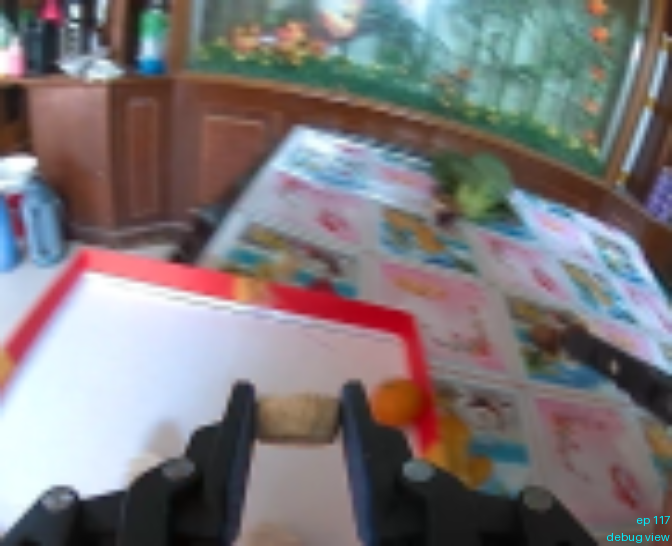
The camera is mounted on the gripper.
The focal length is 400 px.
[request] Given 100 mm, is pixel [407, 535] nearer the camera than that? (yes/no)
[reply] Yes.
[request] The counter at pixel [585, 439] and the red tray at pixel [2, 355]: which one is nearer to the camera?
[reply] The red tray.
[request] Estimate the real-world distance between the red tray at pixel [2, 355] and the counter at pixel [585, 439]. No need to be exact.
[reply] 421 mm.
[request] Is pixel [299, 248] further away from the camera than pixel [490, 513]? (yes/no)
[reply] Yes.
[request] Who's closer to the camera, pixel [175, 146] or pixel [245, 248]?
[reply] Pixel [245, 248].
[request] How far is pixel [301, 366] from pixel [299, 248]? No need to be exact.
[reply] 155 mm.
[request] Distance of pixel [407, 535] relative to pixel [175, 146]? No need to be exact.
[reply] 1514 mm.
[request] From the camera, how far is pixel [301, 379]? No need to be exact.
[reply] 243 mm.
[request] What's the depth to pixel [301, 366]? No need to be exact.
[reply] 252 mm.
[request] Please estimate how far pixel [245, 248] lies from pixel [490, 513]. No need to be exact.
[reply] 315 mm.
